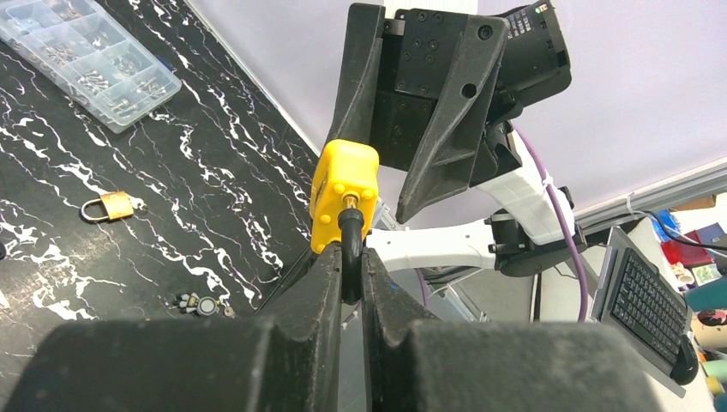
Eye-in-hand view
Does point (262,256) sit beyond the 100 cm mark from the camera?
no

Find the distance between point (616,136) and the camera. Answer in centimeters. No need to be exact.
Estimated at 62 cm.

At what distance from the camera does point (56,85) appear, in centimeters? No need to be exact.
That's 52 cm.

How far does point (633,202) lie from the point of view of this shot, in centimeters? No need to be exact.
It's roughly 65 cm from the lens.

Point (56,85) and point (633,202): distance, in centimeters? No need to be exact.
Around 94 cm.

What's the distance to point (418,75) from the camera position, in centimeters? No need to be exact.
Roughly 23 cm from the viewpoint.

